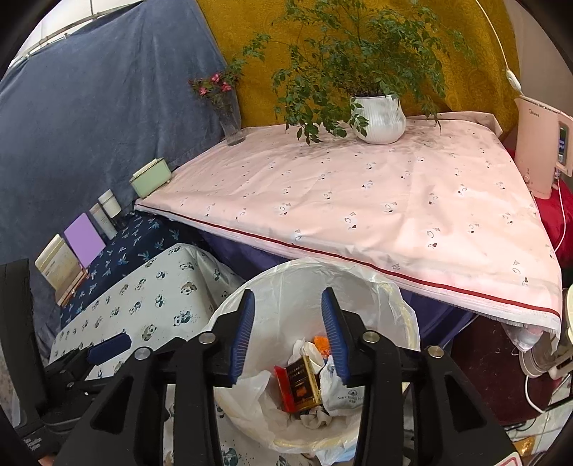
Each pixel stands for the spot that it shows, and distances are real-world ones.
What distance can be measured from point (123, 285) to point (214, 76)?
0.919 metres

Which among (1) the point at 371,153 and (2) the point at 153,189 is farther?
(2) the point at 153,189

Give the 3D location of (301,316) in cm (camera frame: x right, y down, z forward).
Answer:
(2.4, 13.2, 37.6)

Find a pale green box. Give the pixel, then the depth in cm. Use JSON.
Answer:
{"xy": [150, 177], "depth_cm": 80.3}

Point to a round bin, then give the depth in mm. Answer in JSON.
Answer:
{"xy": [412, 323], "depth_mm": 196}

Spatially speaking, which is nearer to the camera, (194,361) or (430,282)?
(194,361)

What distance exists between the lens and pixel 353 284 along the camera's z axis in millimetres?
292

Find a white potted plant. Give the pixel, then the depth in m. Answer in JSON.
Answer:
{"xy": [379, 118], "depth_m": 0.458}

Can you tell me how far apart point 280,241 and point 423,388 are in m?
0.300

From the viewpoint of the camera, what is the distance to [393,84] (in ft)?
1.063

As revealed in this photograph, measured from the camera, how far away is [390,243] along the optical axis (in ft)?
0.854

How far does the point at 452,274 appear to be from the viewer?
7.81 inches

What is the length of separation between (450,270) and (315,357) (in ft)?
0.891

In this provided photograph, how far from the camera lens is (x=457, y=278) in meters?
0.193

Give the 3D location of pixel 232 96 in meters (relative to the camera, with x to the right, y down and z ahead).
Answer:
(-0.277, -0.718, 0.914)

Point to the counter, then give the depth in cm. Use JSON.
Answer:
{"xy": [358, 201], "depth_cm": 35.7}

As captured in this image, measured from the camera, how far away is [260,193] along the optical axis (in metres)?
0.477

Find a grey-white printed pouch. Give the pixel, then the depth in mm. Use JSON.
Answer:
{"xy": [340, 391], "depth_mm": 279}

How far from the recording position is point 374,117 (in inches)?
18.16

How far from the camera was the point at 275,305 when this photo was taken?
1.126 ft

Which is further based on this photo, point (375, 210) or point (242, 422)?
point (375, 210)

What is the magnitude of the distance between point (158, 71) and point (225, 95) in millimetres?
398
